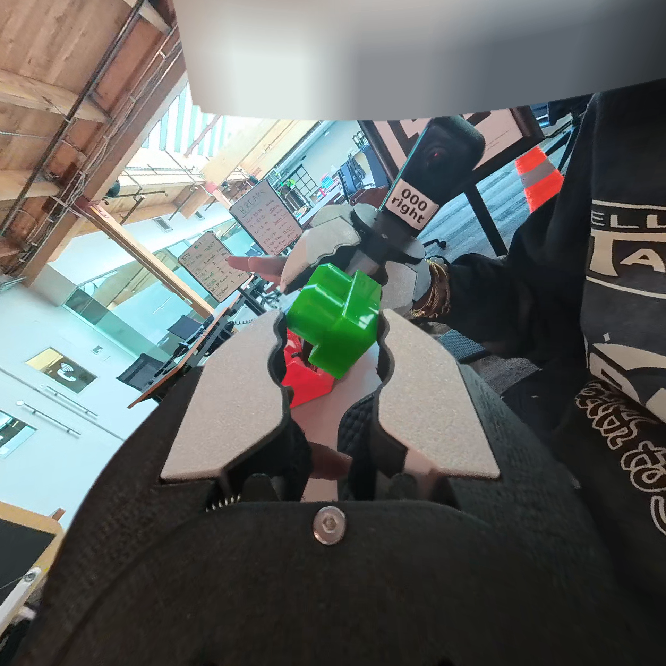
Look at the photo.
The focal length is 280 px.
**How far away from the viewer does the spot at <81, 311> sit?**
around 494 centimetres

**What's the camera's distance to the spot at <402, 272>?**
around 21 centimetres

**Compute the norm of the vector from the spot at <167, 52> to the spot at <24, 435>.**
around 495 centimetres

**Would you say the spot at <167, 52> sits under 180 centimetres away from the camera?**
nope

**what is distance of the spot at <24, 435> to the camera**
around 359 centimetres

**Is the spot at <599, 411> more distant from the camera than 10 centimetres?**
yep

